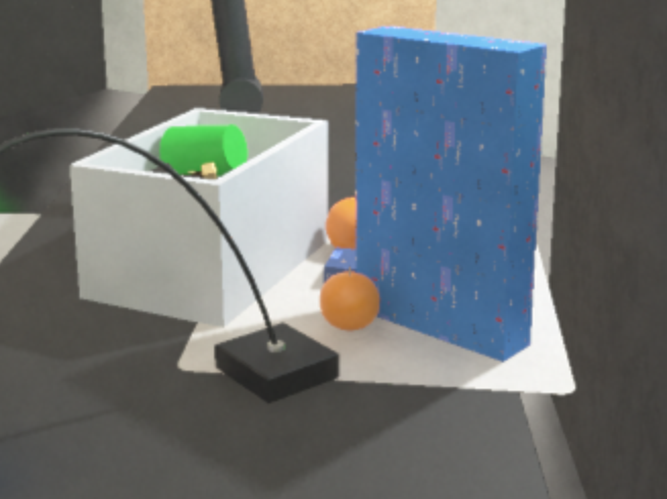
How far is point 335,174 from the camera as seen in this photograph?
69.10 inches

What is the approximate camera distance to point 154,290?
122.7cm

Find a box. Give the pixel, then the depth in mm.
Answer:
(449, 182), 1114 mm

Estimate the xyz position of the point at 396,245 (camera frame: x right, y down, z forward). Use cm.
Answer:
(6.9, -0.5, 118.5)

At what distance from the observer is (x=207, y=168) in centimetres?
130.9

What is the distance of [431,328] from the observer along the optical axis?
1187 millimetres

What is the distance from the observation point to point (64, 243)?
1451 millimetres

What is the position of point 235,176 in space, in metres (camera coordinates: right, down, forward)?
(-0.109, -0.081, 1.177)

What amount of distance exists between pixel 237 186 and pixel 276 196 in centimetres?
10.8

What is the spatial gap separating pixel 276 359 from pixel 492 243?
0.248 metres

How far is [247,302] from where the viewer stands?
4.112 ft

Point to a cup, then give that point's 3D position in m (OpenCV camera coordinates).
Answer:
(204, 147), at (-0.161, -0.128, 1.324)

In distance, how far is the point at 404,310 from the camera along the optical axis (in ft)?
3.952

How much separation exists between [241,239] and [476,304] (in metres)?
0.272

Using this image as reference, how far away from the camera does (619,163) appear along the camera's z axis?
6.193 feet

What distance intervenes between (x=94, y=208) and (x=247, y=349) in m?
0.275
